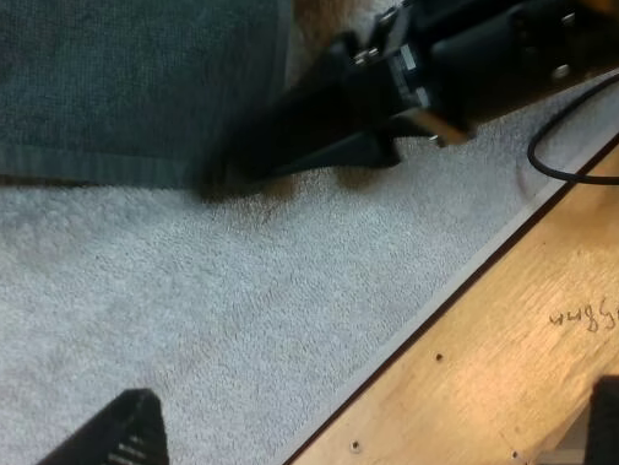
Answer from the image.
what is distance between pixel (74, 362) and the towel seen at (109, 50)
Report lengths in centimetres. No need to be exact.
Answer:
14 cm
Would pixel (3, 46) be farther from the viewpoint than pixel (549, 291)? Reply YES or NO.
Answer:
NO
Kindly provide the distance between pixel (320, 259) and pixel (297, 111). Report lengths in centimetres. No need to be exact.
Answer:
11 cm
